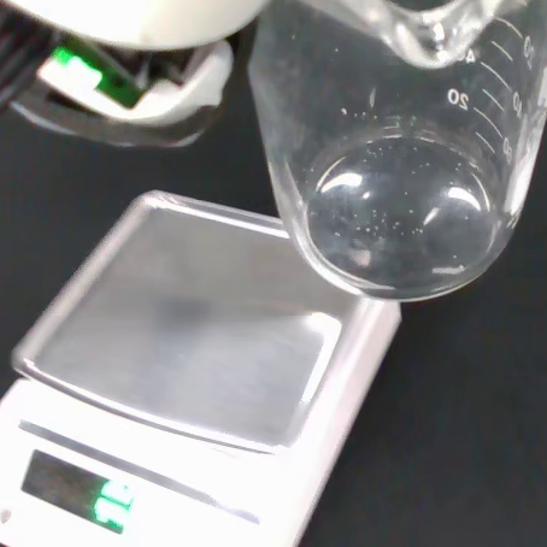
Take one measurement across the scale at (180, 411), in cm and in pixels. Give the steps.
Real size ≈ 20.3 cm
Edge pixels: (29, 331), (330, 469)
Size in the image = sqrt((330 - 29)^2 + (469 - 331)^2) = 331 px
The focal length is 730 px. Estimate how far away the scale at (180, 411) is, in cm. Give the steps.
Distance from the camera = focal length * real size / size in the image = 730 * 20.3 / 331 = 44.8 cm
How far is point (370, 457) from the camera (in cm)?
45.9
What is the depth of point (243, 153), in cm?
66.1
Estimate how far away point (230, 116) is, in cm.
69.8
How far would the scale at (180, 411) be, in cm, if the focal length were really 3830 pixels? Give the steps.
Distance from the camera = focal length * real size / size in the image = 3830 * 20.3 / 331 = 234.9 cm
